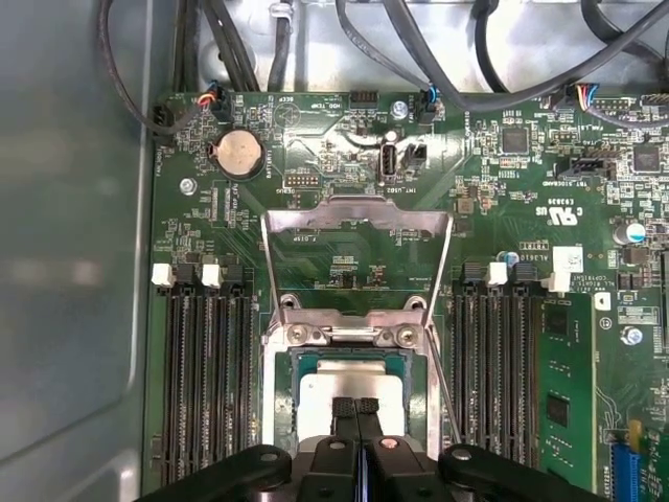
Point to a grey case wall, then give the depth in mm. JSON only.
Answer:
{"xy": [63, 263], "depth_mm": 131}

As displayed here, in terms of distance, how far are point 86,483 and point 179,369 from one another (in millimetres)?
50

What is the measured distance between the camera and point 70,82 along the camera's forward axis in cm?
13.3

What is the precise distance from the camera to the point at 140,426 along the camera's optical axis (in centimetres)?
18.0

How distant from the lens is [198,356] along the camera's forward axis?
7.02 inches

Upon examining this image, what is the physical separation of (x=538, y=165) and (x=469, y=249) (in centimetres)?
4.9

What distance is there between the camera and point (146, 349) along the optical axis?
18.1cm

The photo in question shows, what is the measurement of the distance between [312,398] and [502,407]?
3.17 inches

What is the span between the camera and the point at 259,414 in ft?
0.584

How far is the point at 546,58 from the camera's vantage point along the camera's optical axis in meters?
0.200

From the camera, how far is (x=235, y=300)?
7.06 inches

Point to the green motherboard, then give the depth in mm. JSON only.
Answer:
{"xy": [314, 157], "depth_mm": 186}

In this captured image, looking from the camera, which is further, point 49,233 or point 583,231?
point 583,231

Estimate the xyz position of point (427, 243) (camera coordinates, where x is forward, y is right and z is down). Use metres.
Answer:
(0.182, 0.042, -0.005)

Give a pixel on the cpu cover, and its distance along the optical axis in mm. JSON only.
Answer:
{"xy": [354, 213], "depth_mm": 179}

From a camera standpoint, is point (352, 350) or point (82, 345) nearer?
point (82, 345)

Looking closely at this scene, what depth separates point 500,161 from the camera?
184 mm

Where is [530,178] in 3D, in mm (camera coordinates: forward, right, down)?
(183, 88, -34)

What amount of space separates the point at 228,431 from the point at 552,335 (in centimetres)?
14.0

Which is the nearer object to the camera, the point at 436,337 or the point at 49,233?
the point at 49,233

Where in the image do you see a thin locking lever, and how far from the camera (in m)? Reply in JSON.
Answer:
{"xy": [443, 383], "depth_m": 0.176}
